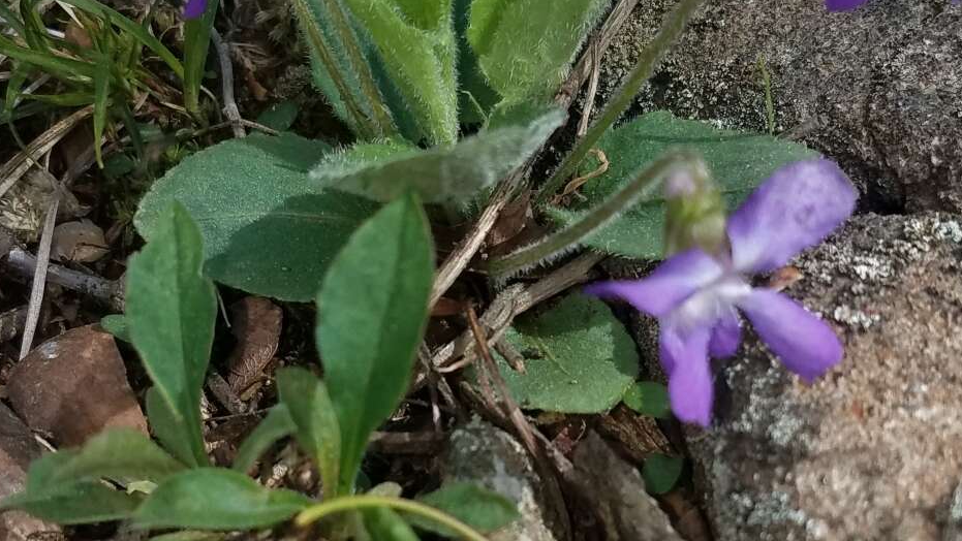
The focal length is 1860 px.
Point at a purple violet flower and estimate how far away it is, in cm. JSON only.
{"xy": [732, 290], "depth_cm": 15.4}
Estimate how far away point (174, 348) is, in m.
0.164
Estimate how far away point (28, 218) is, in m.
0.202
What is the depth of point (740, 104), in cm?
19.5
